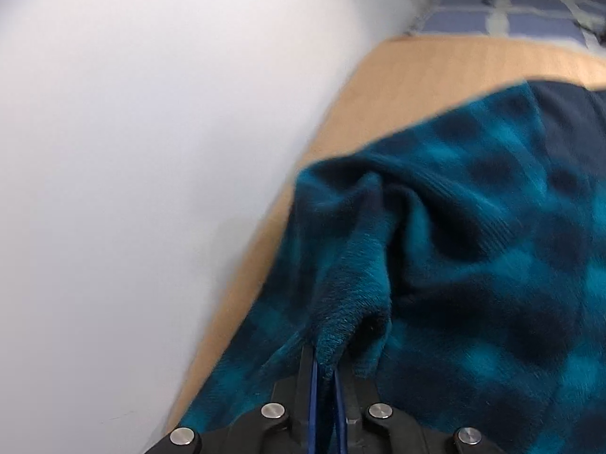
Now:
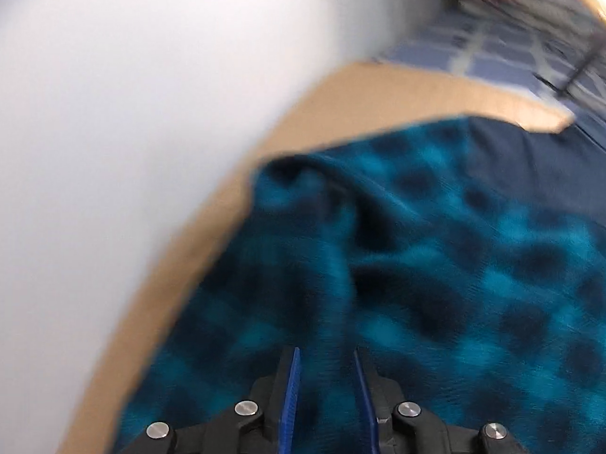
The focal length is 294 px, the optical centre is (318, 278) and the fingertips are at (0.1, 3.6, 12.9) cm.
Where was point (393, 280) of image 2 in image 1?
[486, 296]
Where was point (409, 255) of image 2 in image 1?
[501, 263]
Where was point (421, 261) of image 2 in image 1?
[516, 269]
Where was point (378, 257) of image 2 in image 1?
[464, 269]
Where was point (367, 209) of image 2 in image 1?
[440, 212]
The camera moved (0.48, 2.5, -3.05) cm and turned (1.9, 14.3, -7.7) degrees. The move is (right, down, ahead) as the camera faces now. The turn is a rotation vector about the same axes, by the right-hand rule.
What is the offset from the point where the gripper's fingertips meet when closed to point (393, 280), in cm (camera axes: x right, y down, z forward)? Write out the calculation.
Same point in image 1: (486, 296)
Lens distortion: too large to triangulate
Depth ≈ 18.7 cm
Right of the camera = (x − centre x) × depth / focal length = (393 − 318) × 18.7 / 294 = 4.8 cm
Down from the camera = (y − centre y) × depth / focal length = (280 − 278) × 18.7 / 294 = 0.1 cm
Offset = (right, down, depth) − fingertips = (4.8, 0.1, 18.7) − (0.1, 3.6, 12.9) = (4.7, -3.5, 5.8) cm
Between the fingers? no
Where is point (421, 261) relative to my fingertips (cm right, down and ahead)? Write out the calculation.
Same point in image 1: (516, 269)
Lens distortion: too large to triangulate
Depth ≈ 18.6 cm
Right of the camera ≈ 6.8 cm
Down from the camera ≈ -1.1 cm
Offset = (right, down, depth) − fingertips = (6.8, -1.1, 18.6) − (0.1, 3.6, 12.9) = (6.7, -4.7, 5.7) cm
Between the fingers? no
